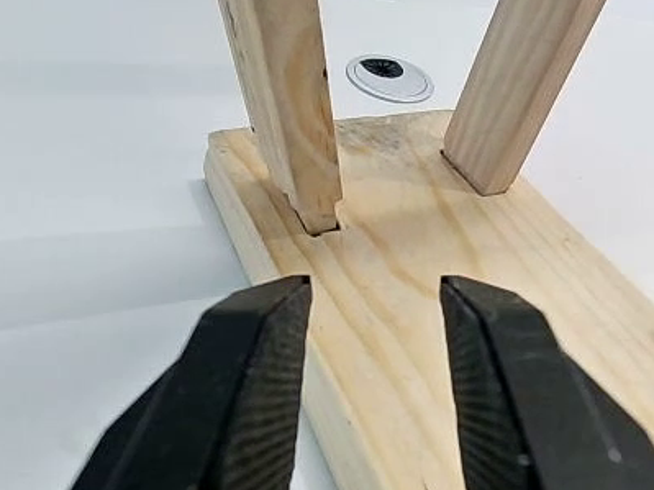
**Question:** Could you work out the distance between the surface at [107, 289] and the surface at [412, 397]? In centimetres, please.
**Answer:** about 11.6 cm

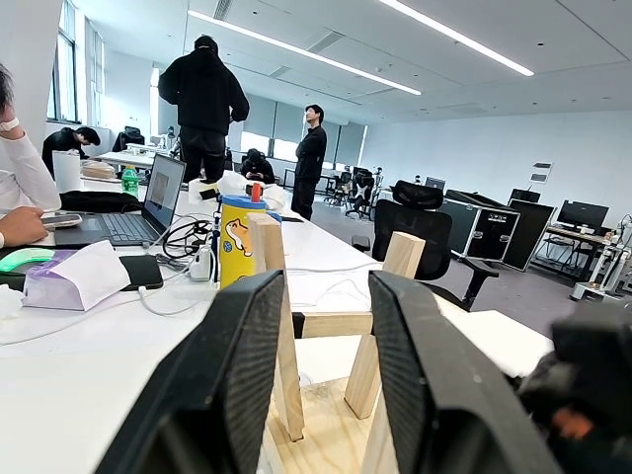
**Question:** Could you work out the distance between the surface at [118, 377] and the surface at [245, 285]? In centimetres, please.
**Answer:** about 40.8 cm

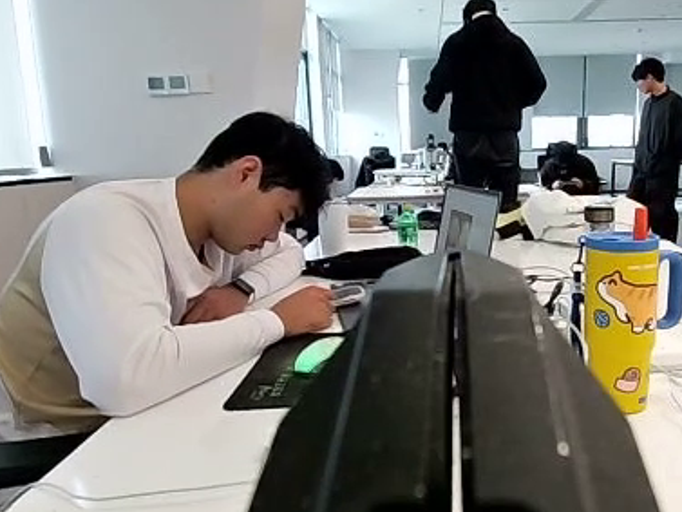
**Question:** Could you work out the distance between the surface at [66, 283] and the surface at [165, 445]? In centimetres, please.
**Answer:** about 30.0 cm

